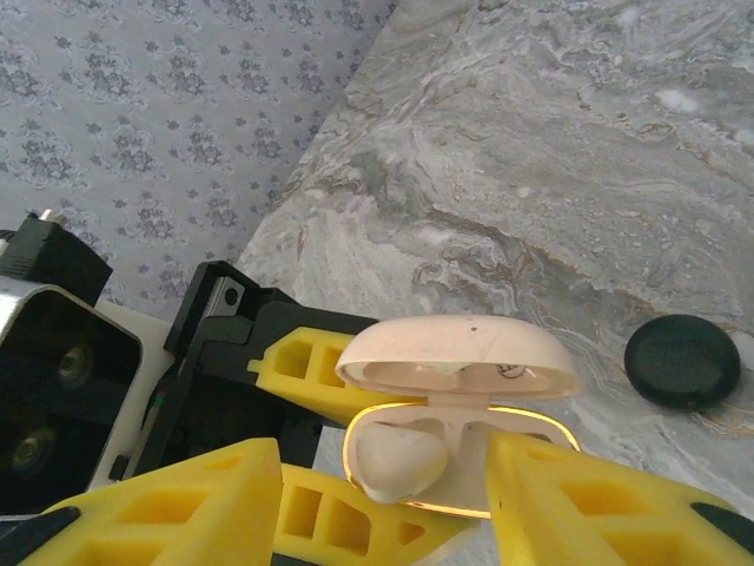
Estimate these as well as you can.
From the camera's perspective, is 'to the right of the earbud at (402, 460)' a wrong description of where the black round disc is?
no

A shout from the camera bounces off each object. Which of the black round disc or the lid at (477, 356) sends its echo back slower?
the black round disc

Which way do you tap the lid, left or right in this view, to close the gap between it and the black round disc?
right

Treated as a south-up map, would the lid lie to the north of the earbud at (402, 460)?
no

